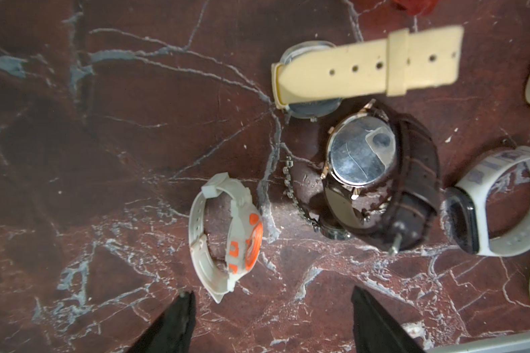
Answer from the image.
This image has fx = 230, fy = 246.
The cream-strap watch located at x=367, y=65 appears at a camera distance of 7.0 cm.
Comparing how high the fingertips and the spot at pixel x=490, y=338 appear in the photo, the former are higher.
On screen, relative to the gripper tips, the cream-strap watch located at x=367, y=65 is higher.
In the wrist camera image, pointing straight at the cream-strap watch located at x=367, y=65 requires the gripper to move up.
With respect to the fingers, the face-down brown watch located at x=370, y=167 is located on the right.
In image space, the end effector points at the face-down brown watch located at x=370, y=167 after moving up.
